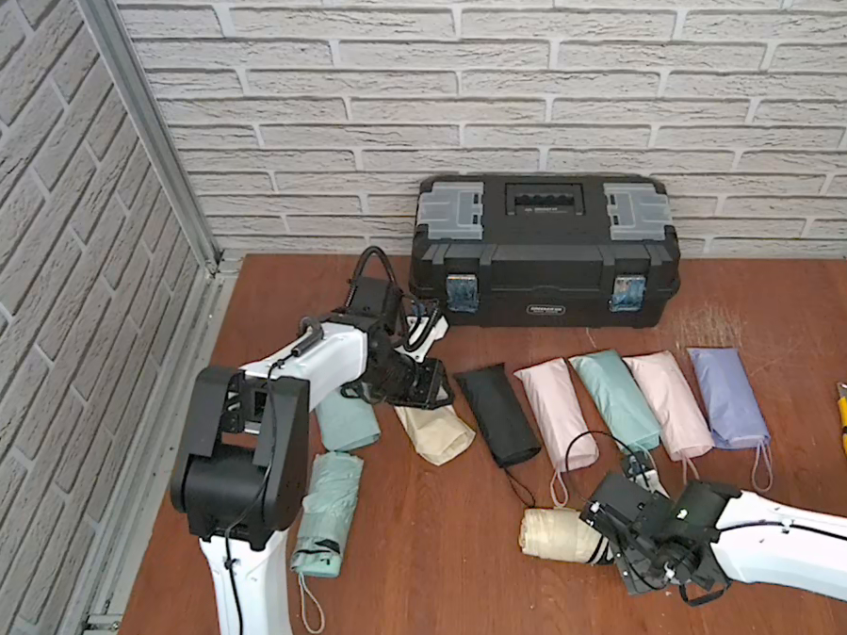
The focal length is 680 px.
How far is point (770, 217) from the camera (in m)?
1.213
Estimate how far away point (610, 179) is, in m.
1.112
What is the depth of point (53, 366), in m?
0.835
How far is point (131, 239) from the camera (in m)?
1.013
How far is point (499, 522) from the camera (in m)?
0.917
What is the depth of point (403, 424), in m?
0.998
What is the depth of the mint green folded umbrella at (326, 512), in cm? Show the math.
True size: about 16.4 cm
Edges: (310, 574), (341, 450)
Apparent size = sqrt((341 - 310)^2 + (574 - 450)^2) = 128 px
Depth = focal length * true size / apparent size = 680 * 16.4 / 128 = 87.1 cm
